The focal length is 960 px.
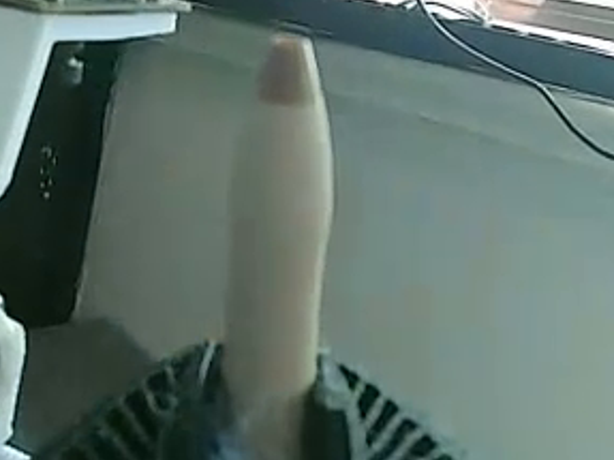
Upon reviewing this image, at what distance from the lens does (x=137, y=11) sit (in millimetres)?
180

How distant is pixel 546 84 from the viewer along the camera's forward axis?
463 millimetres

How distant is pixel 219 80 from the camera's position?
66.9cm

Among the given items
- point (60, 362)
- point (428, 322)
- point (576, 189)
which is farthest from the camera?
point (60, 362)

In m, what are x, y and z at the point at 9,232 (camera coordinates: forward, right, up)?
(0.740, -0.226, -0.001)

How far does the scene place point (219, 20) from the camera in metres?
0.618

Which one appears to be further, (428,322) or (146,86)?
(146,86)

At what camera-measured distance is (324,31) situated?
55.8cm

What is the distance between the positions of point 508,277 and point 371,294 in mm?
97

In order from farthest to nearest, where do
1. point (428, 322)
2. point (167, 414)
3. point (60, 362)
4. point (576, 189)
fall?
point (60, 362) → point (428, 322) → point (576, 189) → point (167, 414)

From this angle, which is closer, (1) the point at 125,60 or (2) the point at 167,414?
(2) the point at 167,414

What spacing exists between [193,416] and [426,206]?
450mm

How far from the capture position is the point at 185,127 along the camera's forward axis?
697mm

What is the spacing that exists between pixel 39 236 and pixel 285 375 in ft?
2.187

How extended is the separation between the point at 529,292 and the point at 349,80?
159 millimetres

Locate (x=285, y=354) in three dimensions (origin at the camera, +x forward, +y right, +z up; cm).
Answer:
(12.0, -0.3, -1.5)

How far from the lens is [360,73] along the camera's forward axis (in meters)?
0.548

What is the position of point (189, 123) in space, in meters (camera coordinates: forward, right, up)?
(0.693, -0.085, 0.077)

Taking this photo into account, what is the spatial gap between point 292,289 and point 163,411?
0.021 metres

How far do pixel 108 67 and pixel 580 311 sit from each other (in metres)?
0.427

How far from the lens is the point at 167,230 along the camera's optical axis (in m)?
0.716

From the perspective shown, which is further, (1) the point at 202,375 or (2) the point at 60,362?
(2) the point at 60,362

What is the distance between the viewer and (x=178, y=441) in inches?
4.39
